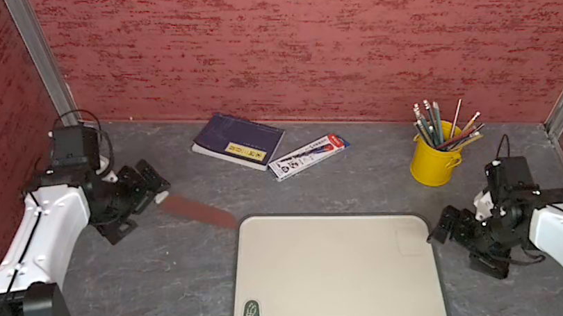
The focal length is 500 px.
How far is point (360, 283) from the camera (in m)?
0.952
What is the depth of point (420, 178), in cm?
112.3
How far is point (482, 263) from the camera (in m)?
0.828
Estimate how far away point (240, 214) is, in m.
1.070
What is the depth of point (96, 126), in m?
1.229
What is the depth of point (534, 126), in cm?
123.7
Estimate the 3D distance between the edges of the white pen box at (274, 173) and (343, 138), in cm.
18.8
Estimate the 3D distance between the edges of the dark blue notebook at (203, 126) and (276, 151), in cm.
18.9
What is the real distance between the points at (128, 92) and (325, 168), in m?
0.505
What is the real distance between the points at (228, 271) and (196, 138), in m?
0.353
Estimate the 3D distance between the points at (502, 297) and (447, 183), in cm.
27.2
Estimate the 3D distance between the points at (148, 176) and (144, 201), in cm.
4.5
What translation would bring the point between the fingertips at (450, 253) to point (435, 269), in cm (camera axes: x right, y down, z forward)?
-1.0, 4.2, 5.8
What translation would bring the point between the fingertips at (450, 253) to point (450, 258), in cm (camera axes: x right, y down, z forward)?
2.6, 2.4, 8.2
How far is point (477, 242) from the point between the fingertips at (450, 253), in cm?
11.6
